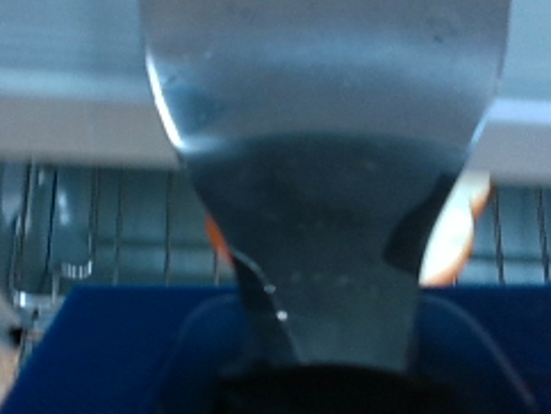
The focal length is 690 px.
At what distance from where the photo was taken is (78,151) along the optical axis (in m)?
0.164

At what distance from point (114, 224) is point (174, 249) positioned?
0.079 ft

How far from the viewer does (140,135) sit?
6.31 inches

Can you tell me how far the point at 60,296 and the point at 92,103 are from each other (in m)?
0.115

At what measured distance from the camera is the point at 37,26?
0.151 m

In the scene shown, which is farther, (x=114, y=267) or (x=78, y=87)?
(x=114, y=267)

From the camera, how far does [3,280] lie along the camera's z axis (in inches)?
9.26

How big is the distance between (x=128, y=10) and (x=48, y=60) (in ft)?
0.068

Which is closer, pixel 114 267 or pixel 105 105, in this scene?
pixel 105 105

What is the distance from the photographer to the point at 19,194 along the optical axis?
24.6cm

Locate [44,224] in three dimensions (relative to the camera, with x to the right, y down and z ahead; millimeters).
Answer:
(-85, 6, 256)

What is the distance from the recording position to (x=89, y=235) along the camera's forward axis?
0.838ft

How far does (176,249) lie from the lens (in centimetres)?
25.5

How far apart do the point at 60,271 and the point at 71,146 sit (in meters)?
0.101

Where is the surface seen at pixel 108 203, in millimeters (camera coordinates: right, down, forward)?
(-63, -1, 259)

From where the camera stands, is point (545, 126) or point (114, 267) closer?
point (545, 126)

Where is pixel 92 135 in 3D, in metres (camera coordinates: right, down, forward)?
(-0.042, -0.016, 0.160)

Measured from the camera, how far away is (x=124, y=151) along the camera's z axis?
16.5cm

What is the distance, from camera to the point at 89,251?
0.254 meters

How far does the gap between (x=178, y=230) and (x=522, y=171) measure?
0.130m
